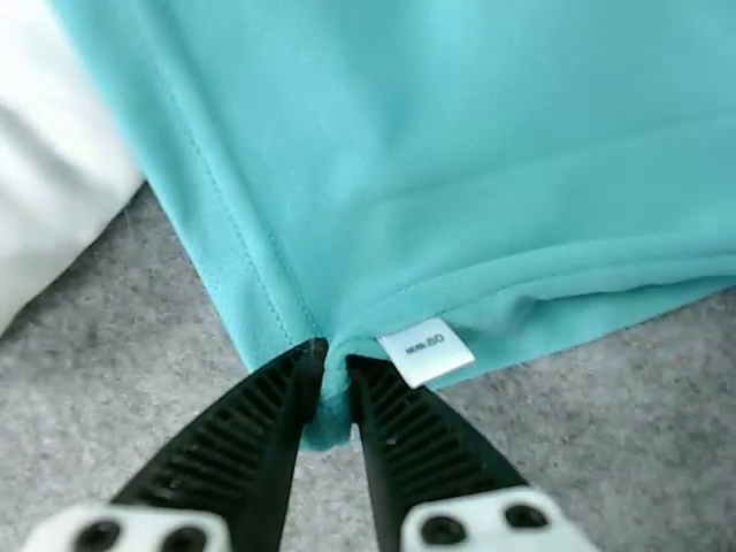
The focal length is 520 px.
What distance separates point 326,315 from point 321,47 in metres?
0.07

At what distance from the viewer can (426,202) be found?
0.14m

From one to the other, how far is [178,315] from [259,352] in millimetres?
37

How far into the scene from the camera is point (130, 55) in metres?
0.14

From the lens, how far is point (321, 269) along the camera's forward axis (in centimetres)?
14.2

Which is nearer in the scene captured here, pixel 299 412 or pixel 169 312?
pixel 299 412

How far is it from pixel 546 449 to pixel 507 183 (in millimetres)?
76

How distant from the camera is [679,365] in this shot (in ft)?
0.47

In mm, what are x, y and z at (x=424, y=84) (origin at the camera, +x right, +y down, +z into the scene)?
(19, -51, 144)

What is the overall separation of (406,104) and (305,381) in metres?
0.08

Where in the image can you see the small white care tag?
[426, 351]

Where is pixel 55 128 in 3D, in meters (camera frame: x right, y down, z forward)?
(-0.089, -0.042, 0.158)

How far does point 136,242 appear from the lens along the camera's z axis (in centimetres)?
16.0

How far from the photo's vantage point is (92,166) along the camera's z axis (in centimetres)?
15.8

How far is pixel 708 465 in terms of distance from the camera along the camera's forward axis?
147 millimetres

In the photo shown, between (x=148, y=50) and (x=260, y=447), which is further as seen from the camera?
(x=148, y=50)

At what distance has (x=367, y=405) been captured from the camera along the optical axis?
0.10 metres
